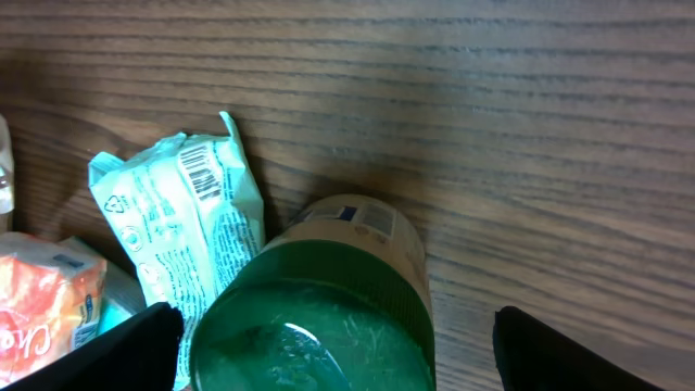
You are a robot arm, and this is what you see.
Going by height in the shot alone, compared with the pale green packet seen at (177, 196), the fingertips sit lower.
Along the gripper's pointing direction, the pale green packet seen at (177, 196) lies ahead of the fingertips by 6.8 centimetres.
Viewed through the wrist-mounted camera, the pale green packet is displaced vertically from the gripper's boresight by 0.6 centimetres up.
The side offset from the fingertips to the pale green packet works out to 7.4 centimetres left.
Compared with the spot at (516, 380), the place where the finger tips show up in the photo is higher.
